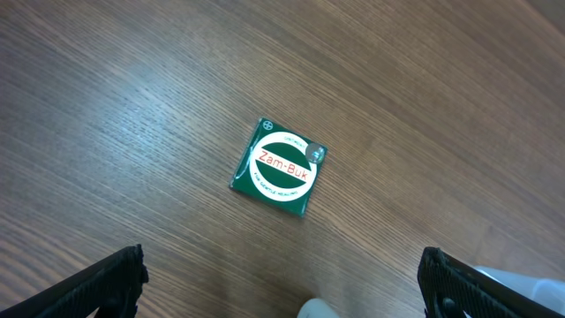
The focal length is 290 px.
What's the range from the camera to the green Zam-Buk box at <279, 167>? It's about 0.23 m away.
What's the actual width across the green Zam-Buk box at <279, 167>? It measures about 0.06 m.
